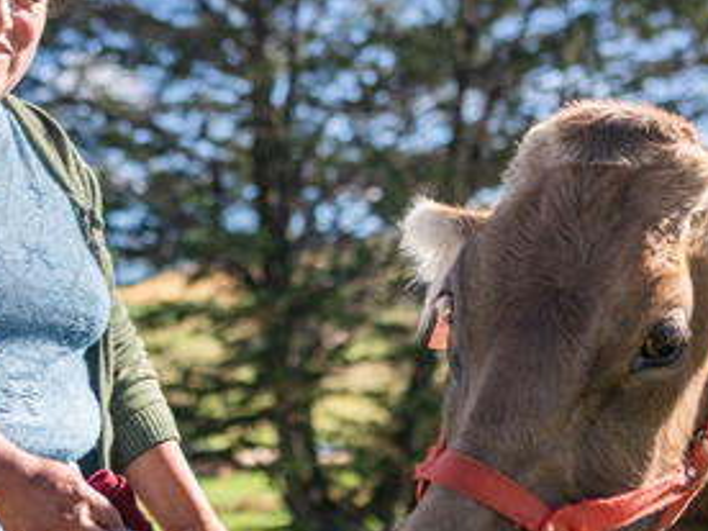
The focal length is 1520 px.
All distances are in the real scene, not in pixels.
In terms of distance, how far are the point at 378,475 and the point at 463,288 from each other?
14350 millimetres

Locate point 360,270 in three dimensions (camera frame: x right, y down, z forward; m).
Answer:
(0.07, 0.06, 17.04)

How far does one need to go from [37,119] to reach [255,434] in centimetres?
1473

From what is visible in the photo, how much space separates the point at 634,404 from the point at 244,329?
14592 millimetres

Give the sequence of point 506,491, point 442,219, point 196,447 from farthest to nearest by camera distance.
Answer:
1. point 196,447
2. point 442,219
3. point 506,491

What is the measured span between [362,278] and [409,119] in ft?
7.77

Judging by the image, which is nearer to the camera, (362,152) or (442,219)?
(442,219)

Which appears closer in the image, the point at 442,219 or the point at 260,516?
the point at 442,219

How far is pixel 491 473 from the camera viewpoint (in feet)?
8.36

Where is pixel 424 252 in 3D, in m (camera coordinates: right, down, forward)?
(0.15, -0.03, 3.26)

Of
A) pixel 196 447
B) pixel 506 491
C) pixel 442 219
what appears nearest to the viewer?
pixel 506 491

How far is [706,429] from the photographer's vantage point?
2865 mm

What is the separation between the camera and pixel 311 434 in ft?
56.9

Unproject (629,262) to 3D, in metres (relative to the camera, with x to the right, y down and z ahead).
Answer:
(0.48, 0.00, 2.72)

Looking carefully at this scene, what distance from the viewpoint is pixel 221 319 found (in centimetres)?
1698

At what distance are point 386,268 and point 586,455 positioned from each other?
48.4 ft

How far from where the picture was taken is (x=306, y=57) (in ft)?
58.9

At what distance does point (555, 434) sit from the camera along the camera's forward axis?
2618 millimetres

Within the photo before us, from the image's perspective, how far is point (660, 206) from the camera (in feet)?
9.16

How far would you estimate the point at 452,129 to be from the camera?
18579 millimetres

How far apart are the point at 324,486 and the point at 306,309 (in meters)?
2.04

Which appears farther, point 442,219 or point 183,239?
point 183,239

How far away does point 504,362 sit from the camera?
2.62 metres
